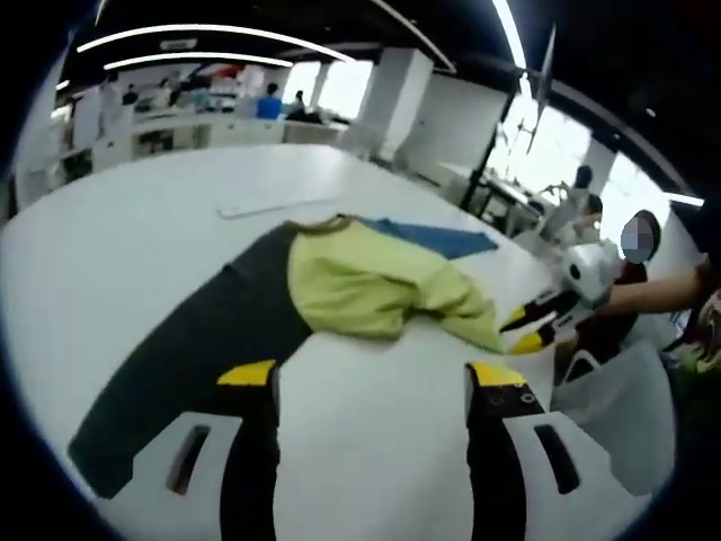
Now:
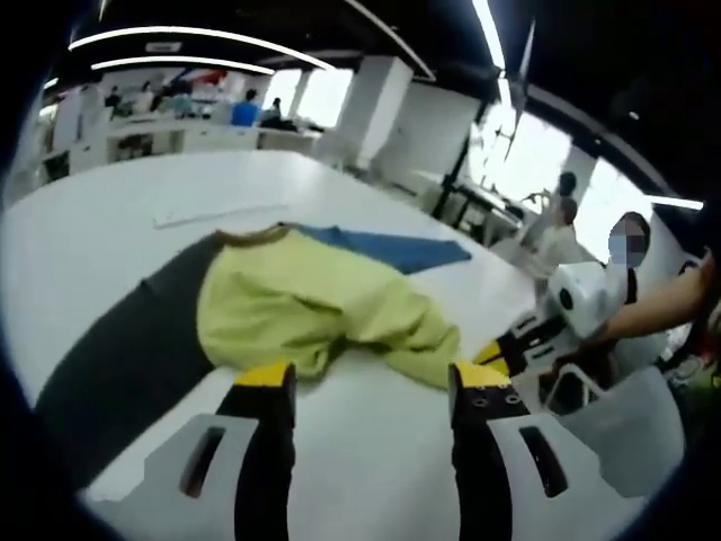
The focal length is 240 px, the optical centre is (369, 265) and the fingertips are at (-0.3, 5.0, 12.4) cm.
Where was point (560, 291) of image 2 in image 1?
[570, 266]
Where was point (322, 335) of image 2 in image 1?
[400, 303]
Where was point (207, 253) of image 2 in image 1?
[284, 240]
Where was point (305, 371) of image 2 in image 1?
[389, 330]
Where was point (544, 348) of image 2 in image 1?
[565, 318]
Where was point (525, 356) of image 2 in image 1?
[552, 326]
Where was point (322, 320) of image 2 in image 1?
[400, 291]
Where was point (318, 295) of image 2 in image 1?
[396, 273]
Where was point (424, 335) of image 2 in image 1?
[469, 305]
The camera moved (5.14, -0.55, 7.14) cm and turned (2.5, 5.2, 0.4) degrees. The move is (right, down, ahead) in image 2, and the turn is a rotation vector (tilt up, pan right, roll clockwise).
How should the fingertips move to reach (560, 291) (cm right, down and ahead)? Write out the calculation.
Match in image 1: (570, 266)
Lens distortion: too large to triangulate
Depth by eye ≈ 17.6 cm
Right of the camera ≈ 18.4 cm
Down from the camera ≈ 2.5 cm
From the fingertips = (right, down, depth) − fingertips = (18.4, 2.5, 17.6) − (-0.3, 5.0, 12.4) = (18.7, -2.5, 5.2) cm
Between the fingers? no
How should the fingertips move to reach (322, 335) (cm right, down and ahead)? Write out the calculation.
Match in image 1: (400, 303)
Lens distortion: small
Without the rotation = (400, 303) rotated by (-2.5, -5.2, -0.4) degrees = (379, 313)
Parallax in x = 379 − 322 = 57 px
Pixels from centre = 379 − 369 = 10 px
Depth = (focal length × move right − pixels from centre × move ahead) ÷ parallax = (240 × 5.14 − 10 × 7.14) ÷ 57 = (1233.6 − 71.4) ÷ 57 = 1162.2 ÷ 57 = 20.4 cm
Right of the camera ≈ -4.2 cm
Down from the camera ≈ 6.2 cm
From the fingertips = (right, down, depth) − fingertips = (-4.2, 6.2, 20.4) − (-0.3, 5.0, 12.4) = (-3.9, 1.2, 8.0) cm
Between the fingers? no
